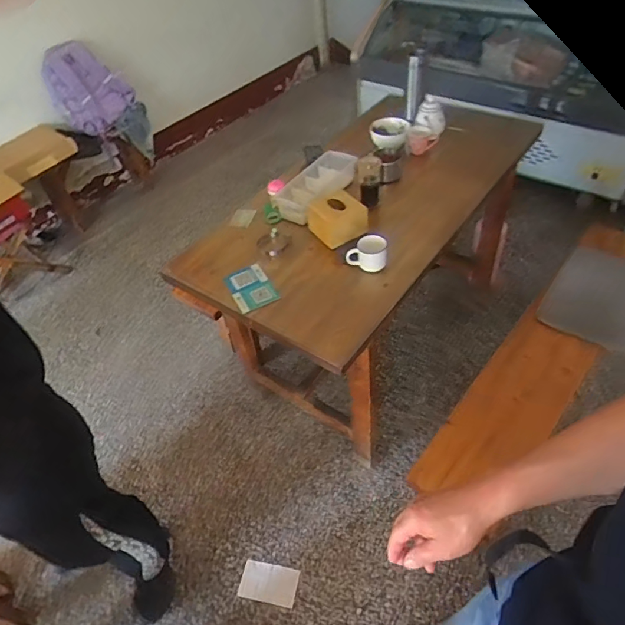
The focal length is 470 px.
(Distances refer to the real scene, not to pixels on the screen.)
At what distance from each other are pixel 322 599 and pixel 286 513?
26.9 centimetres

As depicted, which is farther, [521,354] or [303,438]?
[303,438]

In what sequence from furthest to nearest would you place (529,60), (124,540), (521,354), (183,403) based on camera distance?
(529,60) → (183,403) → (521,354) → (124,540)

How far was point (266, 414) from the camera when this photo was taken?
1759 mm

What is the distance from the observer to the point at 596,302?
139.2cm

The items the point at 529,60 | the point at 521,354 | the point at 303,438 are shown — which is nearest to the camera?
the point at 521,354

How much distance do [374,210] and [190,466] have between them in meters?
1.07

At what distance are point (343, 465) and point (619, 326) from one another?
0.94 meters

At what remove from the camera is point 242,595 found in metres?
1.36

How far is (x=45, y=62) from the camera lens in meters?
2.28

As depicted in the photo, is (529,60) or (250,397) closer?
(250,397)

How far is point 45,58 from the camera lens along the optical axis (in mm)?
2258

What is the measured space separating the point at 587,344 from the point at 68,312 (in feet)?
6.84

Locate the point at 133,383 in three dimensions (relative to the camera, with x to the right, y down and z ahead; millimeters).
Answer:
(-732, 290, 1940)

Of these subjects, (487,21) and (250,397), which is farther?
(487,21)

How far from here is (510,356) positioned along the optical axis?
50.95 inches

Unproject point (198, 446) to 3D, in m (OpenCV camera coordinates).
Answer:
(-0.405, 0.479, 1.694)

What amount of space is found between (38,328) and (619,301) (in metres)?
2.23

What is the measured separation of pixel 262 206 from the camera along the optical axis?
1.37 m

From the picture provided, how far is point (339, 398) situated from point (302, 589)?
662 millimetres

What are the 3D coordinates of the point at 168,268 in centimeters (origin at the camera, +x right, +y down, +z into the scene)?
(-37.3, -11.4, 123.2)

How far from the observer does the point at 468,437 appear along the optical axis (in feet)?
3.84

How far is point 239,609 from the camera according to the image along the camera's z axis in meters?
1.34
